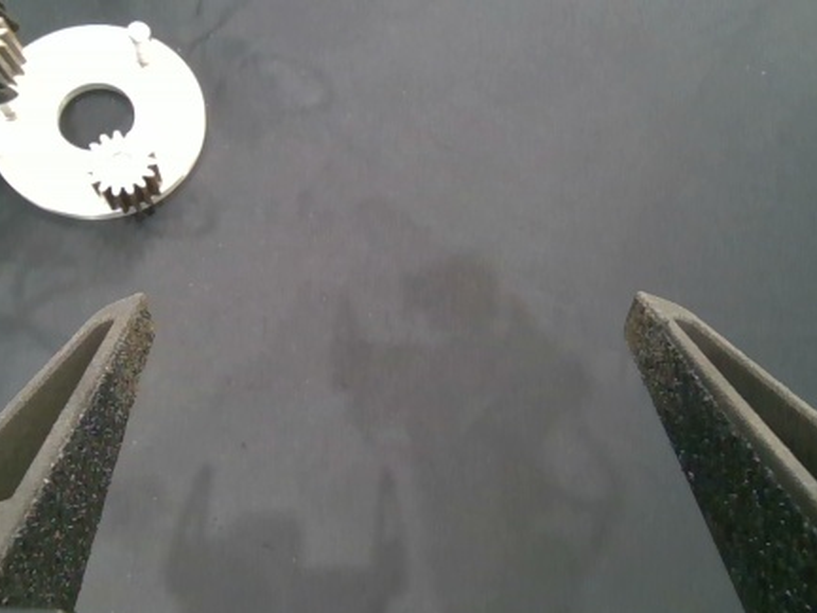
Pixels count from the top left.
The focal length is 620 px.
### If you were aiming the camera, would you swing it left or right to put the white disc dead centre?
Left

### Which way should the gear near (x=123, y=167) slide to get closer to the centre of the photo, left or right?
Right

### Is the gear more or less of a hazard to an arm working on the left side of the view than to one on the right?
More

